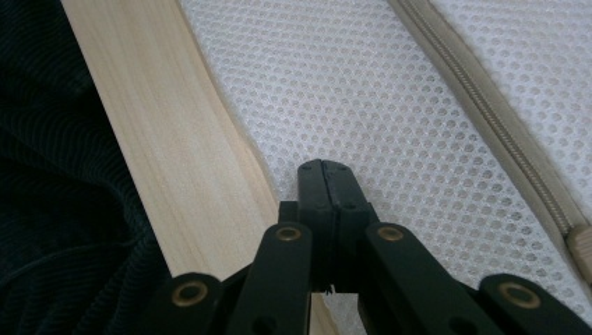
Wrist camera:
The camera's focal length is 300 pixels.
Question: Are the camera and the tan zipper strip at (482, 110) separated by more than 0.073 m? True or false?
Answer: True

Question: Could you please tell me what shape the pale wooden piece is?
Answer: It looks like a long, flat strip.

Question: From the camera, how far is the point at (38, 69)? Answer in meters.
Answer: ~0.164 m

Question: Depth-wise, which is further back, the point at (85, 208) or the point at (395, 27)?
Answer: The point at (85, 208)

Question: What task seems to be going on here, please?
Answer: Possibly handling a zippered mesh item

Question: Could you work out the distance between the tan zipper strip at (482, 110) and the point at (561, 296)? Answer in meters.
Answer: ~0.064 m

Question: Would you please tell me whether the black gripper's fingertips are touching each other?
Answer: Yes, the fingertips are pressed together.

